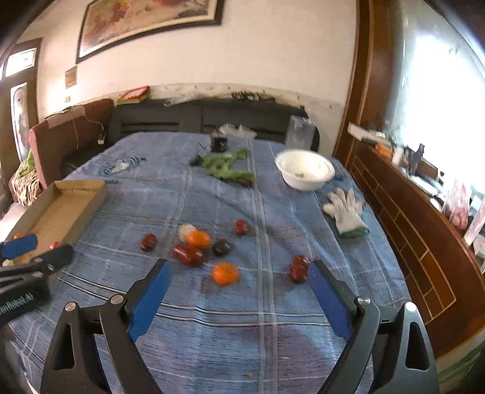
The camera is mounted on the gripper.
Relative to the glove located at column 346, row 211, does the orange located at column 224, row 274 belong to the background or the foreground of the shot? The foreground
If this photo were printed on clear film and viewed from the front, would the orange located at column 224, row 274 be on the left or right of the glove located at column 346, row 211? Left
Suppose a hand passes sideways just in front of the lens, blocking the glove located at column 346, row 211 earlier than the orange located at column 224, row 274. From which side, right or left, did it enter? Right
